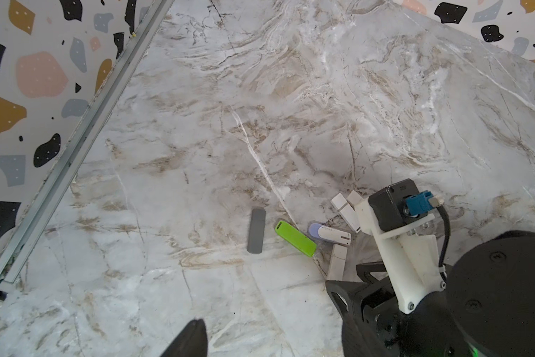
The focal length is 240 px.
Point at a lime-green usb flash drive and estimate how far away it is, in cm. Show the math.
Pixel: (285, 230)
Edges: (277, 224), (314, 251)
Apparent span = sqrt((314 - 277)^2 + (251 - 224)^2) = 46 px
Real span: about 5.8 cm
Distance from the camera = focal length * real span / apparent span = 240 * 5.8 / 46 = 30.3 cm
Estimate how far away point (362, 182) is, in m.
0.351
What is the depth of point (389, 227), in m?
0.188
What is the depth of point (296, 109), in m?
0.364
